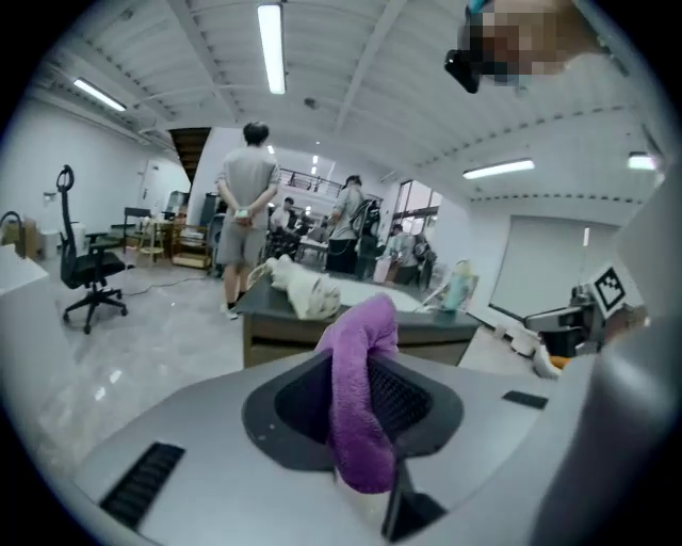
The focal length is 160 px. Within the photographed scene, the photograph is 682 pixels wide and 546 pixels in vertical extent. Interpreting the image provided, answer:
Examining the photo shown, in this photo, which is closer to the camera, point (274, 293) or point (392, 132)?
point (274, 293)

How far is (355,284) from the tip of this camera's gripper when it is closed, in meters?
0.525

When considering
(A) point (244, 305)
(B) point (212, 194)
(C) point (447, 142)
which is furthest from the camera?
(B) point (212, 194)

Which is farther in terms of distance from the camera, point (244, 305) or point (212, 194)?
point (212, 194)

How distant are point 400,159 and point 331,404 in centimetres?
381.6

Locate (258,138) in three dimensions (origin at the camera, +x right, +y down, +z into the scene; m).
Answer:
(-0.740, -1.157, 1.054)

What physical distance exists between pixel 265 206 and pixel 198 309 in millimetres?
1206

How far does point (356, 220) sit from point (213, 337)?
1744 millimetres

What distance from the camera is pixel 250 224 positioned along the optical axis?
3.797 feet

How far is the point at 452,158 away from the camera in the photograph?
7.072 ft

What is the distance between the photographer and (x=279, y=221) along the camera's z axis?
2870 millimetres

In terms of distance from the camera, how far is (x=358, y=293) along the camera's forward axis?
517 mm

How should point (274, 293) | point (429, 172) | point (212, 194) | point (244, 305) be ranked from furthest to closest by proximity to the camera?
point (429, 172), point (212, 194), point (274, 293), point (244, 305)

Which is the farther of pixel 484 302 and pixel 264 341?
pixel 484 302

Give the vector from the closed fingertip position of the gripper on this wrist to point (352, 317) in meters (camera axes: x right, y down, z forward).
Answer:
(-0.003, -0.023, -0.005)

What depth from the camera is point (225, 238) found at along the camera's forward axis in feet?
3.888

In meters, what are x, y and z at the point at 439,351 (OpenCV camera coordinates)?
(0.319, 0.266, 0.460)

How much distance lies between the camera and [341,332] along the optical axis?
0.324 feet

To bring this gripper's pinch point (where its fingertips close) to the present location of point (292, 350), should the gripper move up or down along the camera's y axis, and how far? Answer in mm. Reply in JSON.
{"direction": "down", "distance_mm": 113}

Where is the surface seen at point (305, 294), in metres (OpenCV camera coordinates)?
(-0.072, 0.043, 0.292)

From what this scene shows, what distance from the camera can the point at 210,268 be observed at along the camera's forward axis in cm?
227.3

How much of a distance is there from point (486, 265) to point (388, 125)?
3595 millimetres

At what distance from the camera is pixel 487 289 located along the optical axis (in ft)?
9.827

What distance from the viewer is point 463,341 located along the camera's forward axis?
0.492m

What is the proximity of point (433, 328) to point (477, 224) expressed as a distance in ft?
14.761

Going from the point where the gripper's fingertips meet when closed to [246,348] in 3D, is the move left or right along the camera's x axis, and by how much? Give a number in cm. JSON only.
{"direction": "left", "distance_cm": 21.2}

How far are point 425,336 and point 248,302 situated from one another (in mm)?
456
